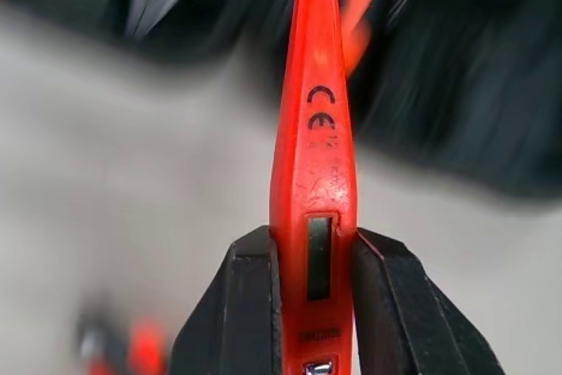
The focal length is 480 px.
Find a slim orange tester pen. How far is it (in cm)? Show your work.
Location: (314, 158)
Endpoints: (270, 196), (356, 196)
Apparent span = 356 - 270 = 86 px
Actual span ~ 1.7 cm
Distance = focal length * actual span / apparent span = 480 * 1.7 / 86 = 9.5 cm
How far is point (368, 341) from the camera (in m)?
0.079
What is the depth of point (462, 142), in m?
0.167
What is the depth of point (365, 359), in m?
0.080
